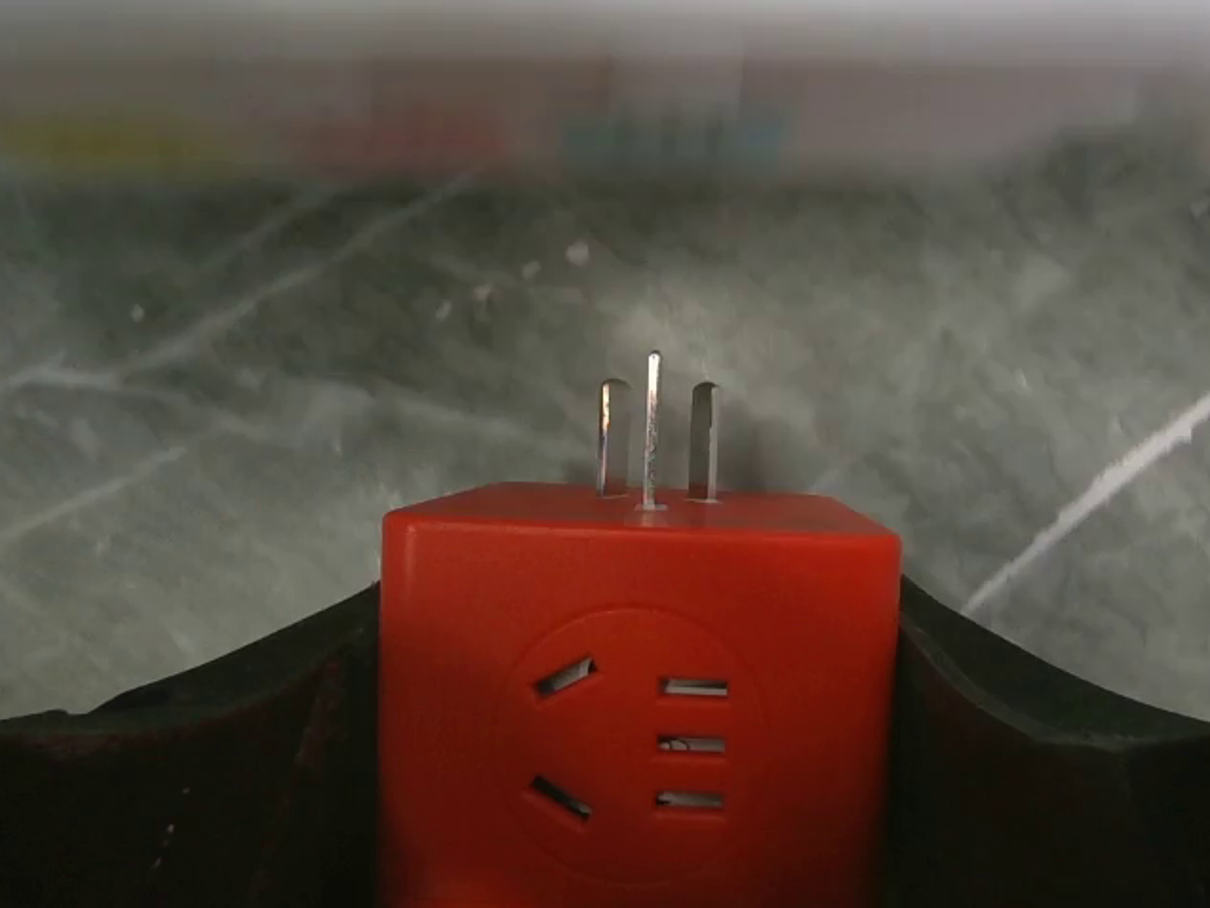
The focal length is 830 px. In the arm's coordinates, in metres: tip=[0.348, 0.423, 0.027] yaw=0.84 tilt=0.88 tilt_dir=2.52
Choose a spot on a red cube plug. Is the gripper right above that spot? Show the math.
Red cube plug: pixel (640, 636)
Spot straight below the gripper: (666, 543)
Offset right in the image: about 0.008 m (measured in the arm's xy plane; from this camera angle, the point appears left of the landing spot)
Offset up in the image: about -0.003 m
Image right, in the arm's axes = (cos(yaw), sin(yaw)) = (cos(0.84), sin(0.84)) = (0.667, 0.745)
Image up, in the arm's axes = (-sin(yaw), cos(yaw)) = (-0.745, 0.667)
Move = offset right * image right + offset up * image up = 0.008 * (0.667, 0.745) + (-0.003) * (-0.745, 0.667) = (0.008, 0.004) m
Target = tip + move = (0.348, 0.423) + (0.008, 0.004) = (0.356, 0.427) m
Distance to move = sqrt(0.008^2 + 0.004^2) = 0.009 m
Lined up (within 0.02 m)? 0.009 < 0.02, so yes
